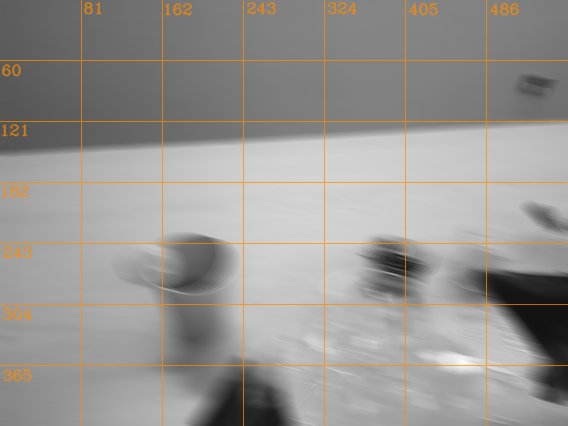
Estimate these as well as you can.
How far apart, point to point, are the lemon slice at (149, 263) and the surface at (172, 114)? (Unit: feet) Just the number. 4.7
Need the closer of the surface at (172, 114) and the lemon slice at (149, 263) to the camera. lemon slice at (149, 263)
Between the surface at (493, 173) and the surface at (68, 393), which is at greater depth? surface at (493, 173)
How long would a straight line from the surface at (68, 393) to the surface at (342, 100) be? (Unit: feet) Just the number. 5.1
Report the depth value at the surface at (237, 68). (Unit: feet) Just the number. 5.2
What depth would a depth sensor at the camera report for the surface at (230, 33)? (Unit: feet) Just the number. 4.9
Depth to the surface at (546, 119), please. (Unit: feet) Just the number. 6.9
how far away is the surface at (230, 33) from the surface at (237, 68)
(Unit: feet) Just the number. 0.4
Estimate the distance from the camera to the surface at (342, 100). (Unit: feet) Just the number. 5.7
